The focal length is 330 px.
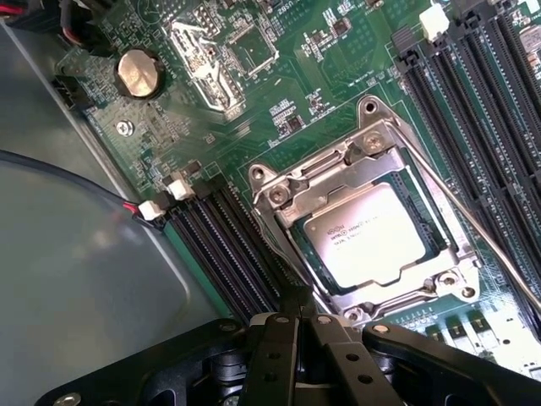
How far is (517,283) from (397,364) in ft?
0.284

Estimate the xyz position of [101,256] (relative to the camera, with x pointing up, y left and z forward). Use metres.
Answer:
(-0.021, 0.072, 0.142)

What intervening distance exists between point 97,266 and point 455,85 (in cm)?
15.9

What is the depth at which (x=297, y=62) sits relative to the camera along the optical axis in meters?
0.137

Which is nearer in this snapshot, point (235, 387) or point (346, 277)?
point (235, 387)

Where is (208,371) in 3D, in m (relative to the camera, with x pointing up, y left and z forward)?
(-0.048, 0.018, 0.096)

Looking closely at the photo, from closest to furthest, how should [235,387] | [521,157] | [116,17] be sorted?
[235,387], [521,157], [116,17]

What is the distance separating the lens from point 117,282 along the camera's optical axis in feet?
0.468

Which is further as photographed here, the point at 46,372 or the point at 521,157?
the point at 521,157

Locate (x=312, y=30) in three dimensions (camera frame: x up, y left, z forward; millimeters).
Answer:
(71, -17, 132)

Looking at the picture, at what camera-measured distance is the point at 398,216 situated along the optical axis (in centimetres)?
14.1

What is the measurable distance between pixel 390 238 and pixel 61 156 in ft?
0.494

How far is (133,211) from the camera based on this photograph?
0.534 feet

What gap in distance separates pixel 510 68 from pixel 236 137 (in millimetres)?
109

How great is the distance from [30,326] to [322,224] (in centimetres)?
11.3

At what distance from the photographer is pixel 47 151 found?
0.468 ft

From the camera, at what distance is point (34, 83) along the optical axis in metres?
0.153

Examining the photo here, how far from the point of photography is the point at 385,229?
14.3 centimetres

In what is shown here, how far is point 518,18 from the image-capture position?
11.6 centimetres

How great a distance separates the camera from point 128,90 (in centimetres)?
15.2

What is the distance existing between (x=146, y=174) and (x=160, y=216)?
2.7cm

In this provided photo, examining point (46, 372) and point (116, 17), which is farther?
point (116, 17)

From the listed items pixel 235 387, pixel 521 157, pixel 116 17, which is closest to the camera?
pixel 235 387
